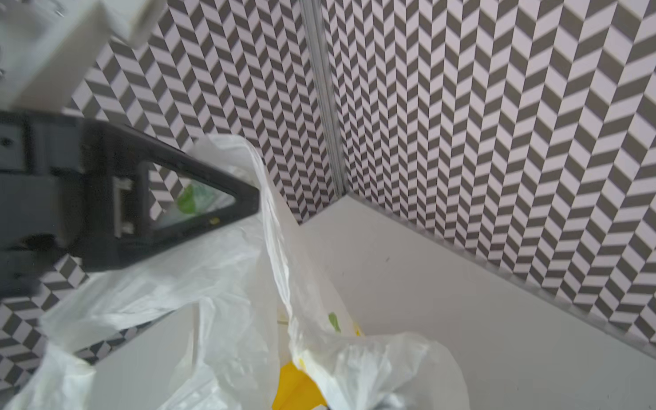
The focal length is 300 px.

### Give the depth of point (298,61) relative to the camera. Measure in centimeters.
About 62.5 centimeters.

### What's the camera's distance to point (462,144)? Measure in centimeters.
About 47.4 centimeters.

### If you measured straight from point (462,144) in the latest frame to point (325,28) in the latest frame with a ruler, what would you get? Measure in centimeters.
About 34.9 centimeters.

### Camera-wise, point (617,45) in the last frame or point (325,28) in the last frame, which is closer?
Point (617,45) in the last frame.

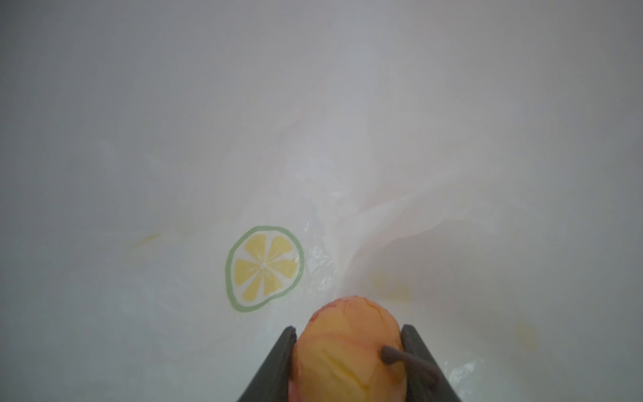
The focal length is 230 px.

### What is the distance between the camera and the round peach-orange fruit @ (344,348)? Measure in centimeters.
About 7.3 centimeters.

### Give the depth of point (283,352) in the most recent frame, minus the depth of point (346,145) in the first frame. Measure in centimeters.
-64.5 centimeters.

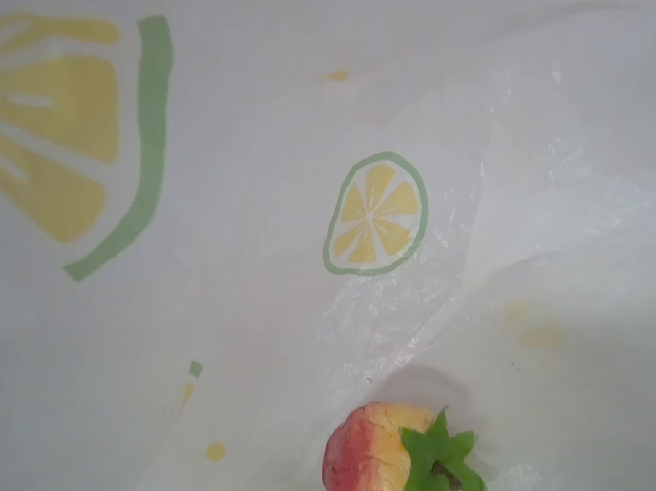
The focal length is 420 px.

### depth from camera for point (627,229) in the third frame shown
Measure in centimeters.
About 18.4 centimeters.

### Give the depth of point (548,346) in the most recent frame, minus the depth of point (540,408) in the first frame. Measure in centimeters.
-18.5 centimeters.

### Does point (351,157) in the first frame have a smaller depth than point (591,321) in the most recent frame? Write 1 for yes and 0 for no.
0

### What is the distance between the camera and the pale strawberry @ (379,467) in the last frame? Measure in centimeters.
About 16.9 centimeters.

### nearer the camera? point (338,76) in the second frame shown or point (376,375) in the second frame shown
Point (376,375) in the second frame shown.

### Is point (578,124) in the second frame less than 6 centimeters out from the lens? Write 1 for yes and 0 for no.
0

